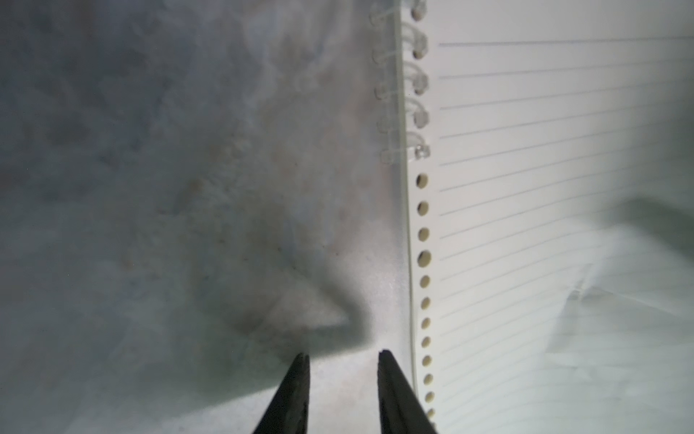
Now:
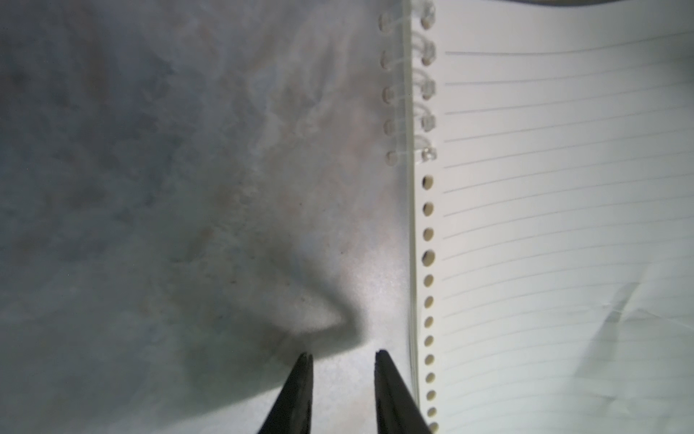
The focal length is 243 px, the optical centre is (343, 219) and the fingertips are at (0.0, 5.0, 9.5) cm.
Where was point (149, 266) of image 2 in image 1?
[133, 214]
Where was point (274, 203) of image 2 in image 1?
[268, 160]
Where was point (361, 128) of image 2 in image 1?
[361, 89]
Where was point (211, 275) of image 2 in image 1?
[198, 231]
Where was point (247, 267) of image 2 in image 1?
[237, 226]
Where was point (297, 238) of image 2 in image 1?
[290, 200]
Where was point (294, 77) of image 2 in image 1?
[294, 26]
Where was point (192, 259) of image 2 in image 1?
[179, 212]
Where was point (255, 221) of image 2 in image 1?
[247, 178]
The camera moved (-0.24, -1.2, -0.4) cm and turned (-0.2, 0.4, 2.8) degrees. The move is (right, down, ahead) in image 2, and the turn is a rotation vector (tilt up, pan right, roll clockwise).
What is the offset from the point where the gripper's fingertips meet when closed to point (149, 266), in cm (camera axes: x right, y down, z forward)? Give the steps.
In image 1: (133, 214)
Lens distortion: small, but non-square pixels can throw off triangulation
Depth ≈ 7.6 cm
Right of the camera ≈ -6.0 cm
Down from the camera ≈ 1.3 cm
Offset = (right, down, depth) − fingertips = (-6.0, 1.3, 7.6) − (0.0, 5.0, 9.5) = (-6.0, -3.7, -1.9) cm
Would the fingertips close on that exact spot? no
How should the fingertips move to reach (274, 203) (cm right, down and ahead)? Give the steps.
In image 1: (268, 160)
Lens distortion: small
With the camera's turn undone = (268, 160) rotated by (0.2, -0.4, -2.8) degrees = (263, 163)
Disparity in y = 163 − 203 = -40 px
Pixels from centre = 163 − 219 = -56 px
Depth = (focal length × move down − pixels from centre × move ahead) / disparity = (243 × (-1.2) − (-56) × (-0.4)) / (-40) = (-291.6 − 22.4) / (-40) = -314 / (-40) = 7.8 cm
Right of the camera = (x − centre x) × depth / focal length = (274 − 343) × 7.8 / 243 = -2.2 cm
Down from the camera = (y − centre y) × depth / focal length = (203 − 219) × 7.8 / 243 = -0.5 cm
Offset = (right, down, depth) − fingertips = (-2.2, -0.5, 7.8) − (0.0, 5.0, 9.5) = (-2.2, -5.5, -1.7) cm
Would the fingertips close on that exact spot? no
